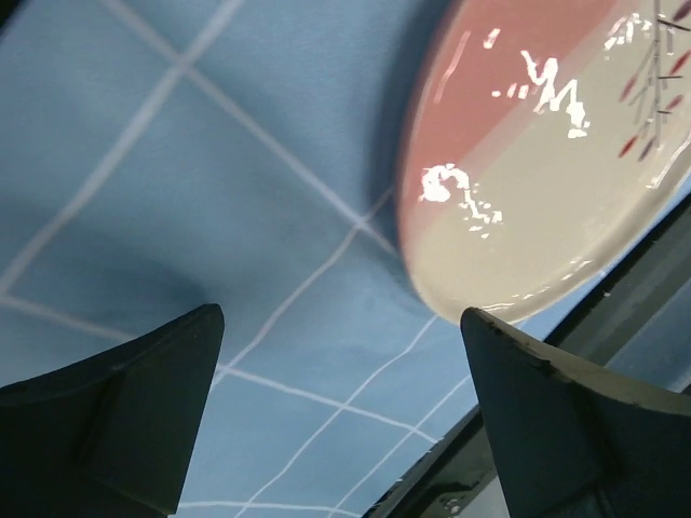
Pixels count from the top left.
* **closer one (the point at (357,341), the point at (12,173)):** the point at (12,173)
* **the point at (12,173)–the point at (515,384) distance:** 135 mm
* **the point at (515,384) depth from viewpoint:** 105 mm
* **farthest of the point at (573,108) and the point at (163,101):** the point at (573,108)
* **viewer distance to the point at (611,169):** 227 mm
* **the point at (135,461) depth estimate:** 89 mm
